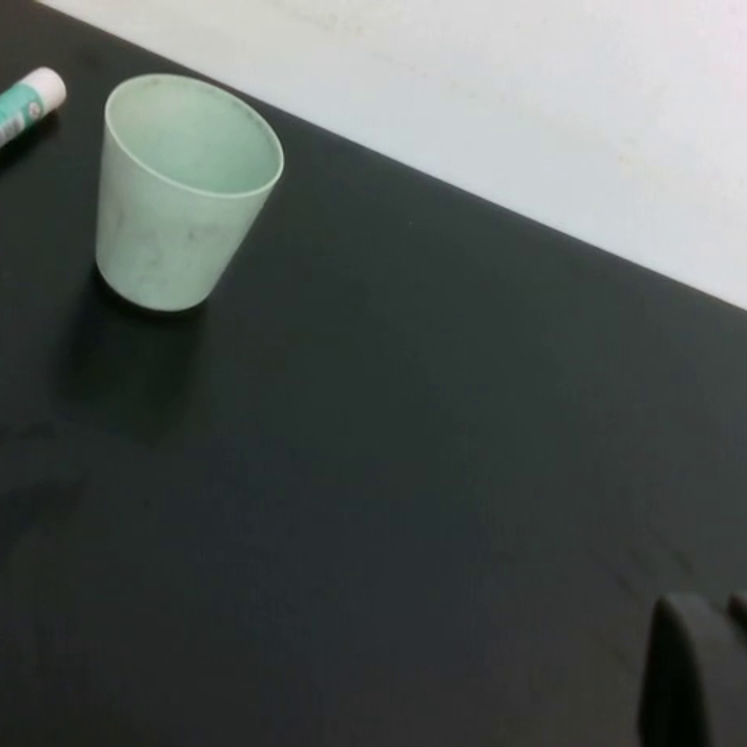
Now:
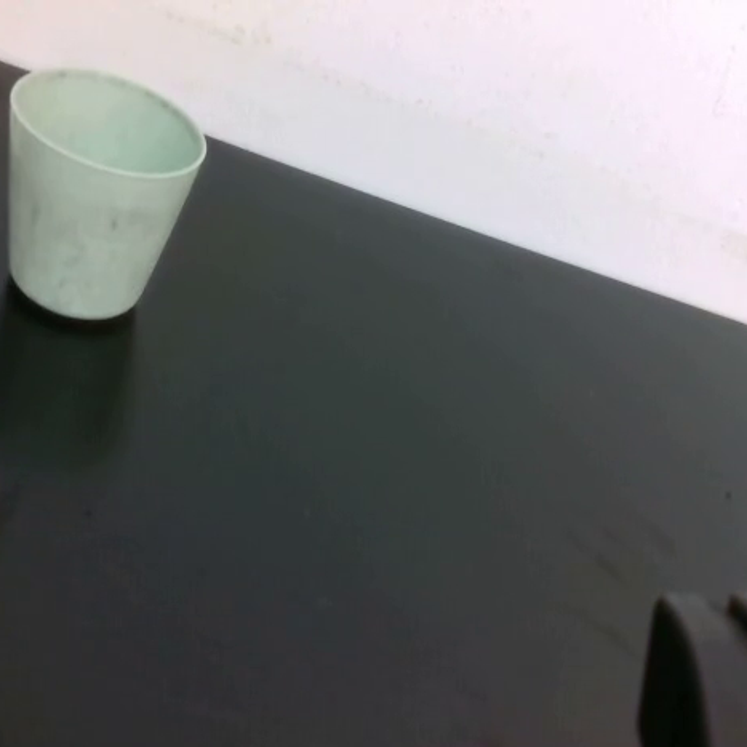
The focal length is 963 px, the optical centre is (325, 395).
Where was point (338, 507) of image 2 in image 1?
[374, 512]
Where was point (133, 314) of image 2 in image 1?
[205, 305]
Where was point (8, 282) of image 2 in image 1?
[93, 269]
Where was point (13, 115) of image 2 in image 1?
[107, 128]
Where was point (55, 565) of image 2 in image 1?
[114, 552]
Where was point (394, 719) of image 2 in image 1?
[401, 718]
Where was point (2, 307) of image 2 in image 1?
[85, 293]
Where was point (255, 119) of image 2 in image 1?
[340, 102]
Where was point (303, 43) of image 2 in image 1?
[393, 34]
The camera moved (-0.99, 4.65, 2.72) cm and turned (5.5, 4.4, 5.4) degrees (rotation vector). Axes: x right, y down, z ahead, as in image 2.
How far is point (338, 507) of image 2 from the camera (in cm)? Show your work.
Match in image 1: (374, 512)
Lens distortion: small
Corrected for the turn = (374, 512) rotated by (-5.5, -4.4, -5.4) degrees = (316, 605)
Parallax in y = 605 - 507 = 98 px
Pixels from centre = 605 - 395 = 210 px
Depth = (focal length * move down - pixels from centre * move ahead) / parallax = (963 * 4.65 - 210 * 2.72) / 98 = (4477.95 - 571.2) / 98 = 3906.75 / 98 = 39.9 cm
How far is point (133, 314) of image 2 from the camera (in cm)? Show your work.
Match in image 1: (205, 305)
Lens distortion: small
Corrected for the turn = (205, 305) rotated by (-5.5, -4.4, -5.4) degrees = (126, 412)
Parallax in y = 412 - 314 = 98 px
Pixels from centre = 412 - 395 = 17 px
Depth = (focal length * move down - pixels from centre * move ahead) / parallax = (963 * 4.65 - 17 * 2.72) / 98 = (4477.95 - 46.24) / 98 = 4431.71 / 98 = 45.2 cm
